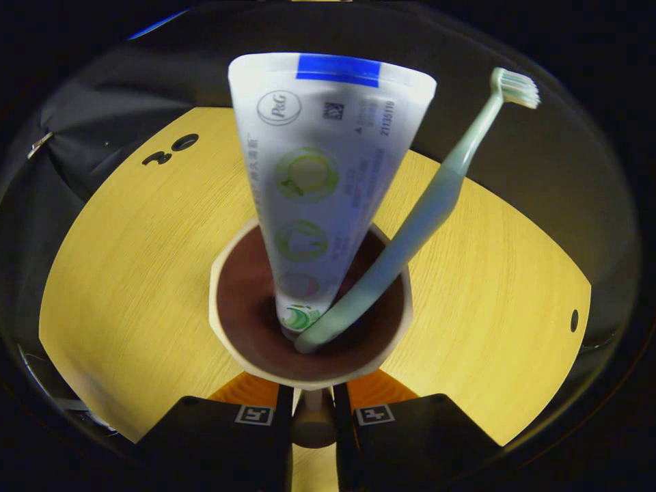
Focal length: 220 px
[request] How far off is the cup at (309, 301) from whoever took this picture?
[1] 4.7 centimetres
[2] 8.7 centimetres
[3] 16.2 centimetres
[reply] 2
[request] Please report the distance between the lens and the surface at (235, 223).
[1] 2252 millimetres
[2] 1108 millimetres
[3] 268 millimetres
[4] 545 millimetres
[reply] 3
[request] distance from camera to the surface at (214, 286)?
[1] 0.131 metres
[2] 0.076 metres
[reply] 2
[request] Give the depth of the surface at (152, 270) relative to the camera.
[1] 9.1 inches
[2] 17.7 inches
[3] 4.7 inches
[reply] 1
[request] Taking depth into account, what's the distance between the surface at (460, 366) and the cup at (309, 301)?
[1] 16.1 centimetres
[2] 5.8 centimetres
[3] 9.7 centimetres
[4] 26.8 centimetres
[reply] 4
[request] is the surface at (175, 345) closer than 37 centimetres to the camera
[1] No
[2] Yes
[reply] 2
